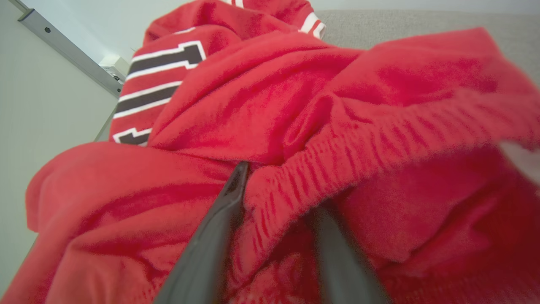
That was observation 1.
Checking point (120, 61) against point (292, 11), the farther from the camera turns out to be point (120, 61).
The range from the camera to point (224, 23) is 14.7 cm.
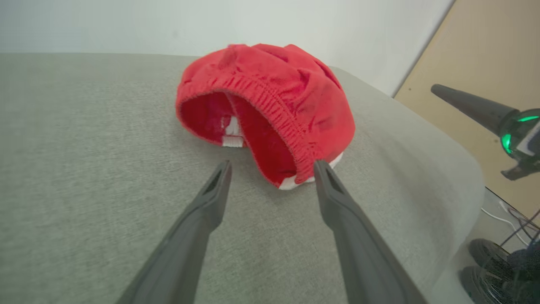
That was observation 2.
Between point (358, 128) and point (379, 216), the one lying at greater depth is point (358, 128).
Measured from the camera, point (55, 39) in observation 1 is 52.0 cm away.
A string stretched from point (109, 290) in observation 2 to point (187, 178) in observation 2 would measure 8.3 cm.
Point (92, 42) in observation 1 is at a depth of 55.9 cm.
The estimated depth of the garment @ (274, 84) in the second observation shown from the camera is 14.1 cm.
